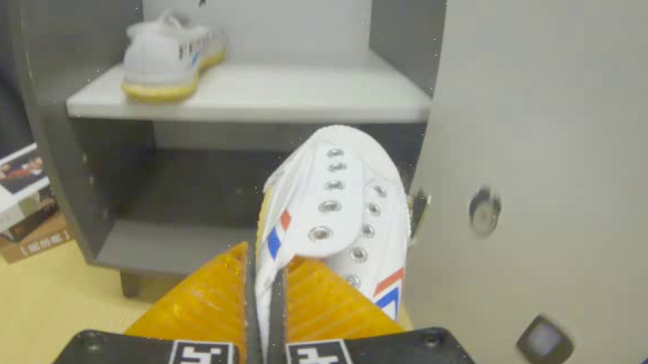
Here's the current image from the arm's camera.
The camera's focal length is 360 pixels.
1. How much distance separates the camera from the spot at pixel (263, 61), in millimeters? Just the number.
395
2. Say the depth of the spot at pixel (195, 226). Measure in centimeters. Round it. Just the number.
41
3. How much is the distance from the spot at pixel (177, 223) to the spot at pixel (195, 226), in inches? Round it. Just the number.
1
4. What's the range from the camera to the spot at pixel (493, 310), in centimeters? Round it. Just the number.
23
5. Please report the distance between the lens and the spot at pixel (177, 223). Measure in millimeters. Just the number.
412
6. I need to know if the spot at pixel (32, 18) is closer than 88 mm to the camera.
no
